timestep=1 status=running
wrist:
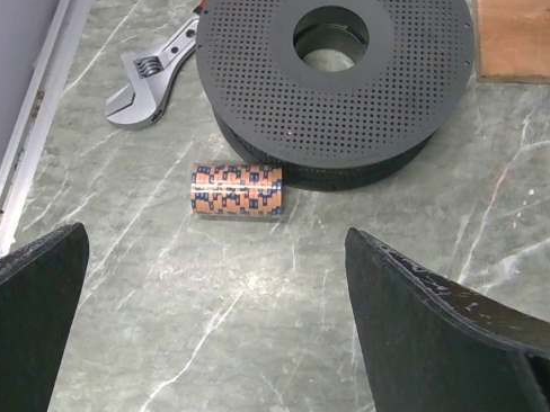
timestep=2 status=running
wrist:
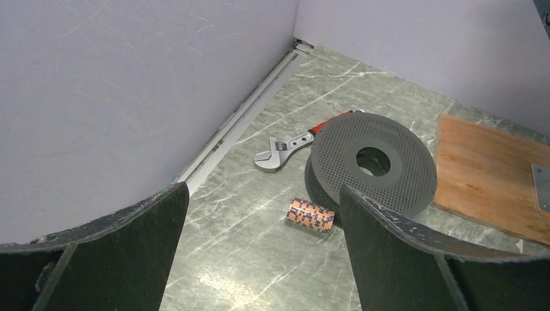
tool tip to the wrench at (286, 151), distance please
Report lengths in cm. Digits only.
36
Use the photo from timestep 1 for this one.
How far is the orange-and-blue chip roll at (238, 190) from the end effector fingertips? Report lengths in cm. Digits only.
21
